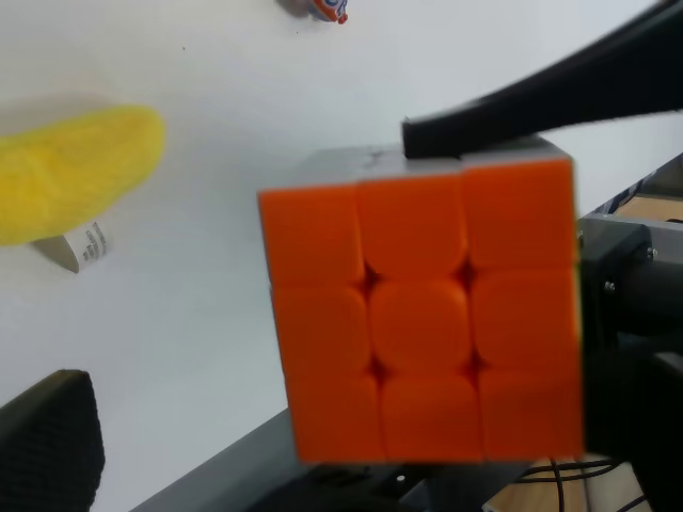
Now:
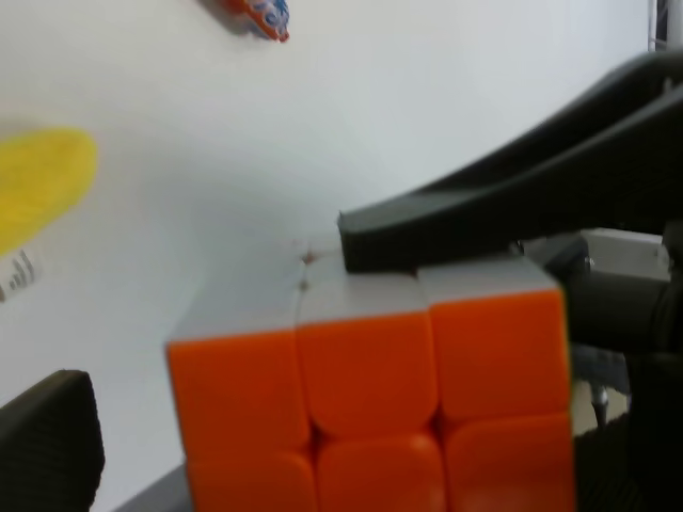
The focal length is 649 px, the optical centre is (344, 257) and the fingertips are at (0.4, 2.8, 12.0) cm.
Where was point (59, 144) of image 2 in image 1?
[131, 120]
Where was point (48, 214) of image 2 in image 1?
[120, 188]
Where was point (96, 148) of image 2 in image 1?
[165, 126]
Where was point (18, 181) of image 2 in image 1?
[94, 154]
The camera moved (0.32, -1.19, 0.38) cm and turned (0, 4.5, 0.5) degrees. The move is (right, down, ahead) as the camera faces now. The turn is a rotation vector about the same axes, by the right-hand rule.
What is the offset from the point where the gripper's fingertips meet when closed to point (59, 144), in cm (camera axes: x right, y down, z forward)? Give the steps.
Same point in image 1: (131, 120)
Lens distortion: small
Corrected for the turn = (131, 120) rotated by (0, -4.5, -0.5) degrees = (72, 118)
Disparity in y = 118 - 144 = -26 px
Pixels from centre = 118 - 257 = -139 px
Depth = (focal length · move down - pixels from centre · move ahead) / disparity = (649 · (-1.19) - (-139) · 0.38) / (-26) = (-772.31 - (-52.82)) / (-26) = -719.49 / (-26) = 27.7 cm
Right of the camera ≈ -12.0 cm
Down from the camera ≈ -4.8 cm
From the fingertips = (right, down, depth) - fingertips = (-12.0, -4.8, 27.7) - (0.4, 2.8, 12.0) = (-12.4, -7.6, 15.7) cm
If I closed now, would that point be between the fingertips? no
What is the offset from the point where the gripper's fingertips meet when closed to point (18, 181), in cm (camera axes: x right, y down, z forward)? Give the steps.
Same point in image 1: (94, 154)
Lens distortion: small
Corrected for the turn = (94, 154) rotated by (0, -4.5, -0.5) degrees = (33, 153)
Disparity in y = 153 - 181 = -28 px
Pixels from centre = 153 - 257 = -104 px
Depth = (focal length · move down - pixels from centre · move ahead) / disparity = (649 · (-1.19) - (-104) · 0.38) / (-28) = (-772.31 - (-39.52)) / (-28) = -732.79 / (-28) = 26.2 cm
Right of the camera ≈ -12.9 cm
Down from the camera ≈ -3.0 cm
From the fingertips = (right, down, depth) - fingertips = (-12.9, -3.0, 26.2) - (0.4, 2.8, 12.0) = (-13.3, -5.8, 14.2) cm
If I closed now, would that point be between the fingertips? no
